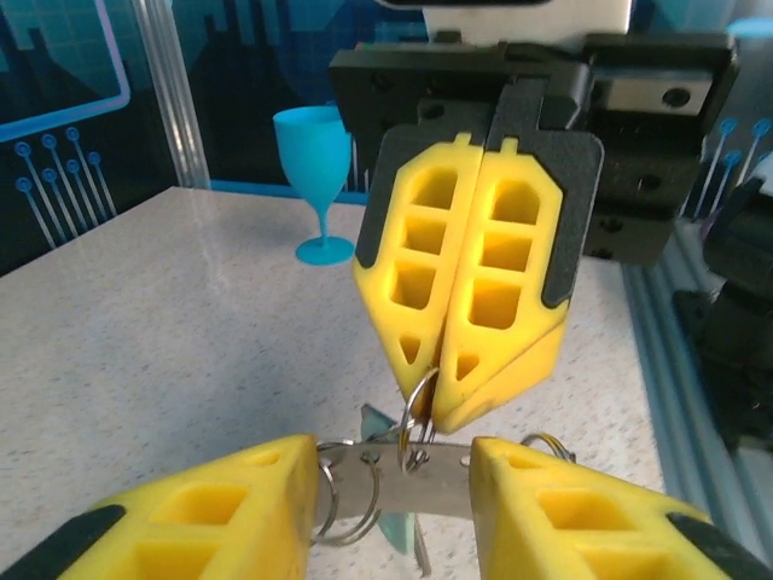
Is the gripper going to be short of the blue goblet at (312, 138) even after moving 190 millimetres in the direction it points?
yep

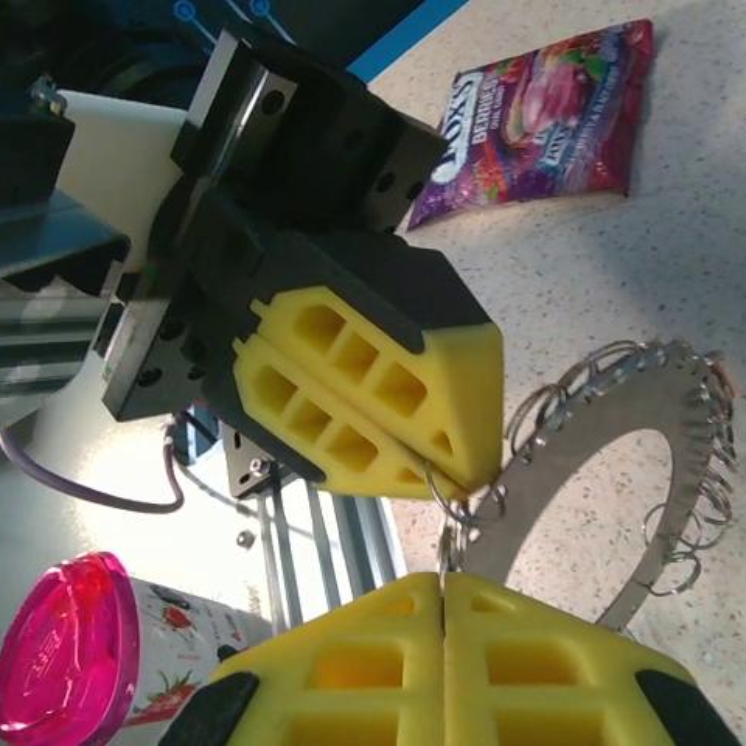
Is the gripper going to be short of the purple snack packet even after moving 200 millimetres in the direction it points?
yep

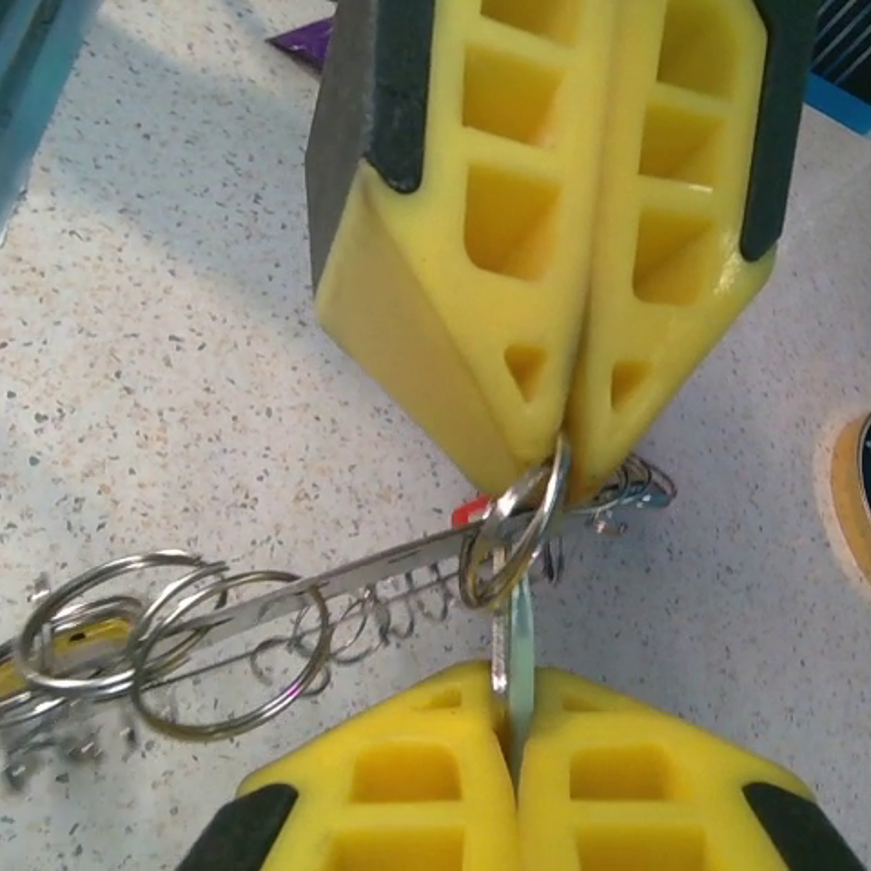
Is the gripper going to be short of the purple snack packet even after moving 200 millimetres in the direction it points?
yep

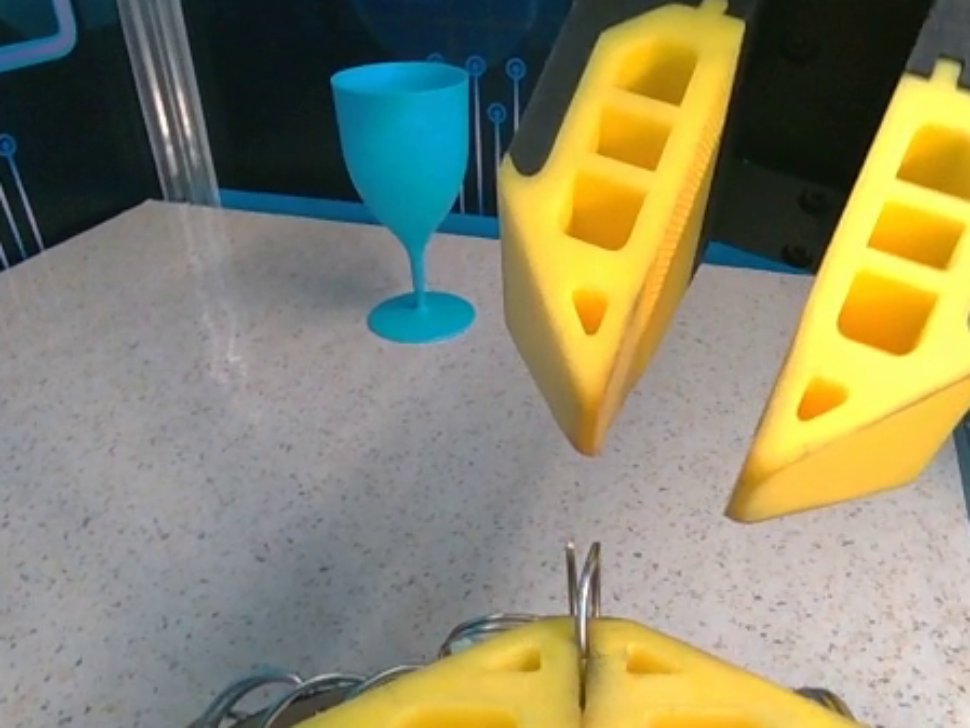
Is the gripper going to be short of the blue goblet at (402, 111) even after moving 870 millimetres in the direction it points?
nope

